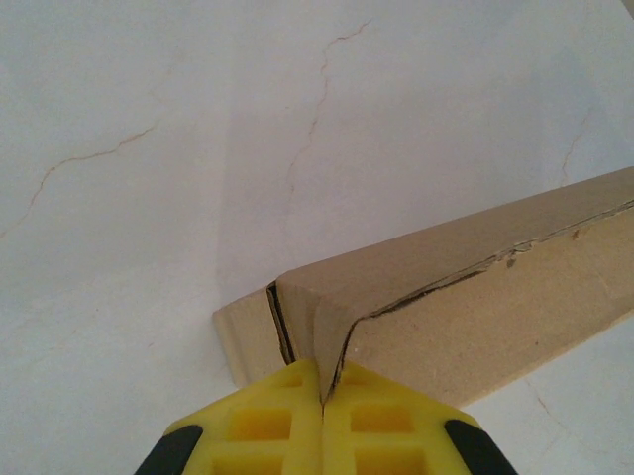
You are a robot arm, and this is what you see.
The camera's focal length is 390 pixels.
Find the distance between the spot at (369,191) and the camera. 313 mm
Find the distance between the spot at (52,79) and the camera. 263 mm
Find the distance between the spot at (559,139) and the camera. 403 mm
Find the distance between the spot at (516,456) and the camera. 285 mm
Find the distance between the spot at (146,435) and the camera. 221 mm
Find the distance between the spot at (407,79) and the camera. 362 mm
